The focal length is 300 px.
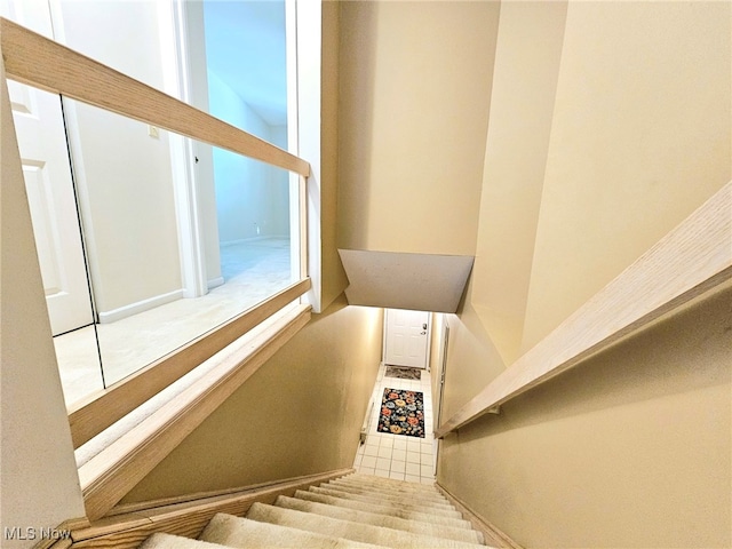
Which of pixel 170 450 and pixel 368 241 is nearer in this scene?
pixel 170 450

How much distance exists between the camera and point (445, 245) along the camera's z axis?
2064 millimetres

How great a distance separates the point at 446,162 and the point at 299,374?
1596 millimetres

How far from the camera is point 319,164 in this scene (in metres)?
1.69

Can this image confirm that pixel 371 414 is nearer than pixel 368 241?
No

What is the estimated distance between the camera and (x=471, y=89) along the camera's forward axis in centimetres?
183

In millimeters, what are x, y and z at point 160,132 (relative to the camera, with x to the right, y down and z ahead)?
(-1136, -788, 1672)

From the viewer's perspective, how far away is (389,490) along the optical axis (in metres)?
2.48

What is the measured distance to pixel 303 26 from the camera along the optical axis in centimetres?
155

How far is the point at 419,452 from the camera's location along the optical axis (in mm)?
3930

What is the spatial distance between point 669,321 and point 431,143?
1.69 m

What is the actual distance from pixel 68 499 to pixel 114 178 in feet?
4.49

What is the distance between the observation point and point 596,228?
30.9 inches

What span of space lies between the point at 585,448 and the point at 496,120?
5.45ft

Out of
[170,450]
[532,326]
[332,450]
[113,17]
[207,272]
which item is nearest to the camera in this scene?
[170,450]

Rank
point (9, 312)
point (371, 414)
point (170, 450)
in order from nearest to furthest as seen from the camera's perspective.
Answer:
1. point (9, 312)
2. point (170, 450)
3. point (371, 414)

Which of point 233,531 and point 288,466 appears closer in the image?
point 233,531

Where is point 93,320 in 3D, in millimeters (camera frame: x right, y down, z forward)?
(-791, 134, 876)

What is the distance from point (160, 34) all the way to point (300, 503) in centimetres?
247

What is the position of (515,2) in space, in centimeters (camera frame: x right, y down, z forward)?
(76, -139, 155)

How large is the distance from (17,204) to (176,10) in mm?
1900

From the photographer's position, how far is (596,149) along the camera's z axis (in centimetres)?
81

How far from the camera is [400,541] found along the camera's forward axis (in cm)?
94
